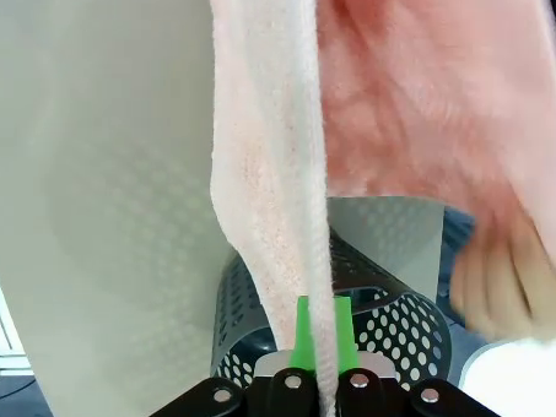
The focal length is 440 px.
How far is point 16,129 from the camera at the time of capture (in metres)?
0.439

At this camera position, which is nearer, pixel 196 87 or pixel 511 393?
pixel 196 87

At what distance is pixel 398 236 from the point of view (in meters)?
0.571

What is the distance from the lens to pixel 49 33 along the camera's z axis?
0.414 m

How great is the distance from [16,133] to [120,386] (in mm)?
364

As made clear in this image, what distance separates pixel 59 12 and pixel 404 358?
1.768 ft

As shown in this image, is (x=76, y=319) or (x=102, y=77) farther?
(x=76, y=319)

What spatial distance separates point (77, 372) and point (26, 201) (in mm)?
247

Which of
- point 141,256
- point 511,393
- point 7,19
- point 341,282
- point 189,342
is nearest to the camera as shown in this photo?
point 341,282

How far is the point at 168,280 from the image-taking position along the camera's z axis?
52.9 cm

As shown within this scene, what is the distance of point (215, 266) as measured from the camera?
0.535 m

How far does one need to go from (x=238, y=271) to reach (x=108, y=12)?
0.314 m

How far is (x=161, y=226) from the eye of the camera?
0.506m

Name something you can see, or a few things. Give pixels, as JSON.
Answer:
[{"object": "towel", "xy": [285, 123]}]

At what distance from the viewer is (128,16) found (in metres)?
0.426

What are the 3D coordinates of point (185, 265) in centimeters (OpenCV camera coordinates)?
(-11.2, 6.9, 52.7)

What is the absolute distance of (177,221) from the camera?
508 mm

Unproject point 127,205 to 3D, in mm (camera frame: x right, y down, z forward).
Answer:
(-174, -3, 491)
